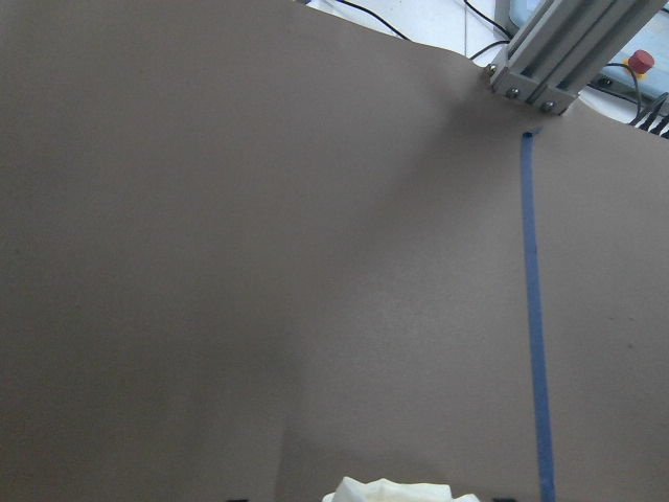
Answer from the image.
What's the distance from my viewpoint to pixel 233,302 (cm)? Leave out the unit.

25.4

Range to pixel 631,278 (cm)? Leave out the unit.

34.8

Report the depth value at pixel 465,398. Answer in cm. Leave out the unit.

26.8

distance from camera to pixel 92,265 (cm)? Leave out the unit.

24.2

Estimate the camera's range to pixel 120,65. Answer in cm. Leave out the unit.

30.1

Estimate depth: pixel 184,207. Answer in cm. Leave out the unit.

27.1

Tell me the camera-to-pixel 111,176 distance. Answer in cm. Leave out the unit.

26.6

